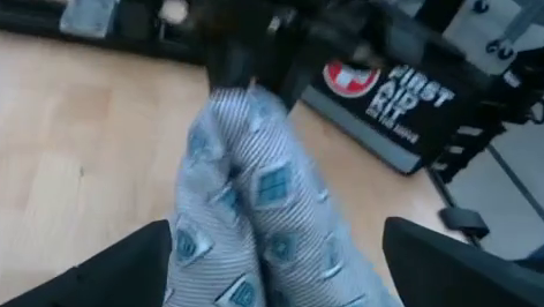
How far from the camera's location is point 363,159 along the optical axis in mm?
441

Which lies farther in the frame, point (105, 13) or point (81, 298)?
point (105, 13)

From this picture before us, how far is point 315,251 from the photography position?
0.501ft

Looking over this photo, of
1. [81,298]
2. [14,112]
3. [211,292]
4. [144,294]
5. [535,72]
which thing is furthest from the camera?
[535,72]

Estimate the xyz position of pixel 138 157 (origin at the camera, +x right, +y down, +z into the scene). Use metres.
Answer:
(-0.122, 0.004, 0.335)

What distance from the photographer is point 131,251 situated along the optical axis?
0.260 feet

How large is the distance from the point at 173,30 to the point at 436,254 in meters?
0.451

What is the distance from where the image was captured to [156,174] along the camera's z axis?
32.7 centimetres

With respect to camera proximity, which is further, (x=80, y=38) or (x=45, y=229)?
(x=80, y=38)

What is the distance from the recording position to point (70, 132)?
1.077ft

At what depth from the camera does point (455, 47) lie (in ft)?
1.281

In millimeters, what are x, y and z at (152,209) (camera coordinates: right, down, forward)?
(-99, 46, 301)

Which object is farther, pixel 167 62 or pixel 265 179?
pixel 167 62

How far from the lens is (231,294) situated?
0.470 ft

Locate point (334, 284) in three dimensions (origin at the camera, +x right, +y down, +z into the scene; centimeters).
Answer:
(2.6, 5.4, 15.5)

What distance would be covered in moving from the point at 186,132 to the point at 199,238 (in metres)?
0.249

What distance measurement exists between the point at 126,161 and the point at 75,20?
0.205 metres

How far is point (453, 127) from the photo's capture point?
0.404m

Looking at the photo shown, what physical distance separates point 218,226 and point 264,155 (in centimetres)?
3.4

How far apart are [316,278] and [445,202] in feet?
1.097

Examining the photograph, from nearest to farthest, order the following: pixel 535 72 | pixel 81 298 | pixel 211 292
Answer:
pixel 81 298
pixel 211 292
pixel 535 72

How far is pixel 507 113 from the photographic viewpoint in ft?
2.087
